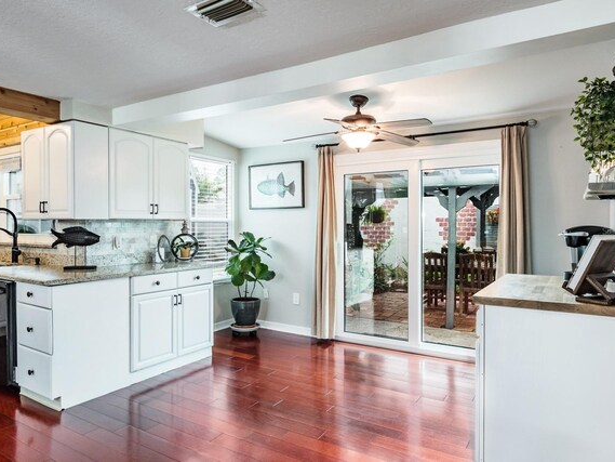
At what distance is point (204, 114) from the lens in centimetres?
327

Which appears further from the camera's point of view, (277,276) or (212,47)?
(277,276)

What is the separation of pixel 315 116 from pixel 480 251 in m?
2.04

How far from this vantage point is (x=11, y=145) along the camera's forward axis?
4241mm

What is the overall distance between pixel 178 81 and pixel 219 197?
245 centimetres

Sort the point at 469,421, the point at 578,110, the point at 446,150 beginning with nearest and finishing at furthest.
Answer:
the point at 578,110, the point at 469,421, the point at 446,150

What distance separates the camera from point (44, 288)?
2.95 m

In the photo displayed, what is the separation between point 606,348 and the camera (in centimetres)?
190

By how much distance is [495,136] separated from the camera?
3.97 meters

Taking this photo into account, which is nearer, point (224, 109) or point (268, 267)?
point (224, 109)

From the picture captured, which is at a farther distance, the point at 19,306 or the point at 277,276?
the point at 277,276

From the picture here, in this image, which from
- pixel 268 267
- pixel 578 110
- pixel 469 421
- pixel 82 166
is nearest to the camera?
pixel 578 110

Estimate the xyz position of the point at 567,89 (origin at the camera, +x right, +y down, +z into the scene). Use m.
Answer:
(1.98, -1.08, 3.30)

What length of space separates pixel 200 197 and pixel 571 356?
4086 millimetres

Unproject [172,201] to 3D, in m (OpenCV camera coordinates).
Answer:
(-1.35, -0.29, 4.24)

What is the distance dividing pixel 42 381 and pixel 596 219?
444 cm

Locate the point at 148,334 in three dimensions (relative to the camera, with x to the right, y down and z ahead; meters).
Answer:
(-1.33, 0.86, 3.54)

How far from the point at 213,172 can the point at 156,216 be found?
1326 millimetres

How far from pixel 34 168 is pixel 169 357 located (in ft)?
6.80

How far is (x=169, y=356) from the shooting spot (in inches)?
146

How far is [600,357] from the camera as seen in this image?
6.25 feet

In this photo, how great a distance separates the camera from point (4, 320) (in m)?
3.20

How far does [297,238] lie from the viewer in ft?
16.8
